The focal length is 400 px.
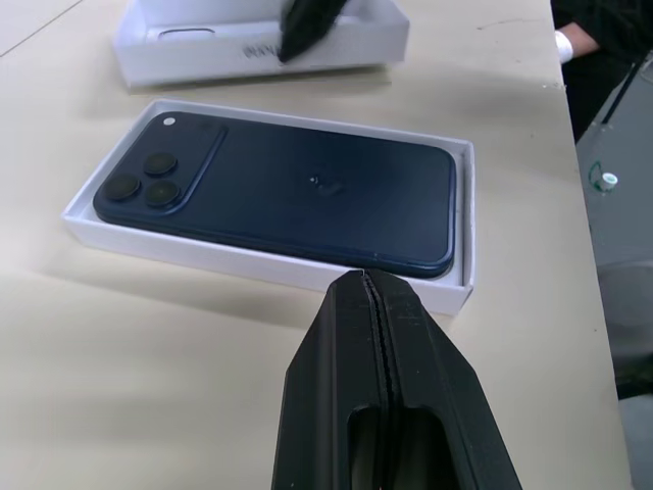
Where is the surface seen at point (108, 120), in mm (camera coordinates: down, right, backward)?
(-76, -130, -236)

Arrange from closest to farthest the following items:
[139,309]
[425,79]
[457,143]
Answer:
[139,309] → [457,143] → [425,79]

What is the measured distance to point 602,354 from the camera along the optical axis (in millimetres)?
161

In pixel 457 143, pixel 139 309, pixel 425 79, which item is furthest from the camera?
pixel 425 79

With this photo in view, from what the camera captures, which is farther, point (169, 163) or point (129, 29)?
point (129, 29)

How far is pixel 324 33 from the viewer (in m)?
0.24

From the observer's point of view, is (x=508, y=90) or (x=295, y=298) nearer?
(x=295, y=298)

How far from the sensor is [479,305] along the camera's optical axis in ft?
0.56

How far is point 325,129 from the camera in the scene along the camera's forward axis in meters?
0.21

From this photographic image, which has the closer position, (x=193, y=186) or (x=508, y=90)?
(x=193, y=186)

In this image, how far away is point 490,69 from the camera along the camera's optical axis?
0.28 m

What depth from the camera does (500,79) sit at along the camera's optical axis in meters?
0.28

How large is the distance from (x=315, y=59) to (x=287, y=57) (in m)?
0.02

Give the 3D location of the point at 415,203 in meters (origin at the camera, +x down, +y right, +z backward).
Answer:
(-0.020, 0.040, -0.181)

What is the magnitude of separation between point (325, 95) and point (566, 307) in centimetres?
17.9

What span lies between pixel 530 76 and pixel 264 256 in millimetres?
241

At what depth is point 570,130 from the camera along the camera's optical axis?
0.25 m

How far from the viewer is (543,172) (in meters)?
0.22

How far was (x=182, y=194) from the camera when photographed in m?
0.18

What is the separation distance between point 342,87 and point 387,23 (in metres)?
0.05

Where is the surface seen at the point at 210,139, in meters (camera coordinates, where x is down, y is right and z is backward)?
(-0.055, -0.059, -0.201)

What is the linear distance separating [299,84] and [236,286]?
0.15m

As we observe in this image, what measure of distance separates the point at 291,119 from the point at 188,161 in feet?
0.20
